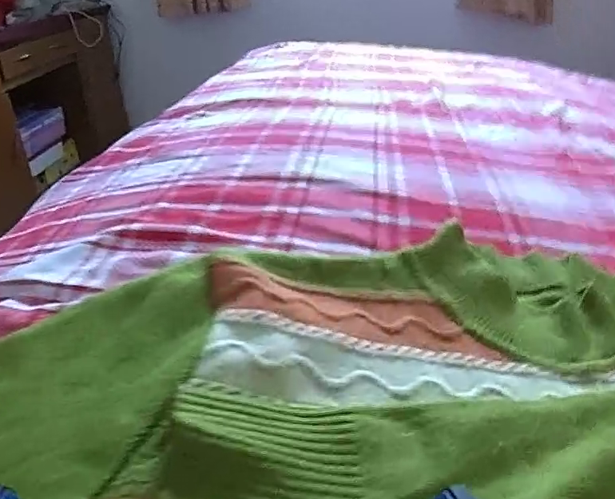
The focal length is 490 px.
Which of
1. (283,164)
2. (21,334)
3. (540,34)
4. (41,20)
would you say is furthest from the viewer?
(540,34)

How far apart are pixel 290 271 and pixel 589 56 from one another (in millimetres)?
2161

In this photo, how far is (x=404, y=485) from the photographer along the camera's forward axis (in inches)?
5.93

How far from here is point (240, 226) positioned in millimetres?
305

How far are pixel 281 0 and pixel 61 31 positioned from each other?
89.6cm

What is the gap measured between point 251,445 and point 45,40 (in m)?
1.875

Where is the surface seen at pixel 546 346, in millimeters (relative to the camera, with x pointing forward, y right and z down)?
(218, 120, 41)

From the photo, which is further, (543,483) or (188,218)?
(188,218)

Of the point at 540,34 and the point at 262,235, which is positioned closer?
the point at 262,235

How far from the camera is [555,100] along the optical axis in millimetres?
720

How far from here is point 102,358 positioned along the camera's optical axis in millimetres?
188

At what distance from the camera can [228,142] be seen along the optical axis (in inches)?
17.91

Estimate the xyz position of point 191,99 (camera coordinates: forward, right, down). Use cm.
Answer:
(72.2, -17.0, -23.8)

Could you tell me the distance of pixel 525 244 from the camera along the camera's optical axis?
0.304m

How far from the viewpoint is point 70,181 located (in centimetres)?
43.6

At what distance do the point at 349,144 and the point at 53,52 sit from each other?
5.349ft

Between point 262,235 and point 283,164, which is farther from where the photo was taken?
point 283,164

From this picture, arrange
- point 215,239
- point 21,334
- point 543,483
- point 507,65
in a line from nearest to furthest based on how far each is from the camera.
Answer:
point 543,483
point 21,334
point 215,239
point 507,65

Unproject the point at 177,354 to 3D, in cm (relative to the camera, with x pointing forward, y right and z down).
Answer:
(18.6, -5.1, 4.1)

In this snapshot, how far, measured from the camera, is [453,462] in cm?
15.9

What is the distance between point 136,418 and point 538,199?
1.133 feet

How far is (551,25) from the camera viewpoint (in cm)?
174.6

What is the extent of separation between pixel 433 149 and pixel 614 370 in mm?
290
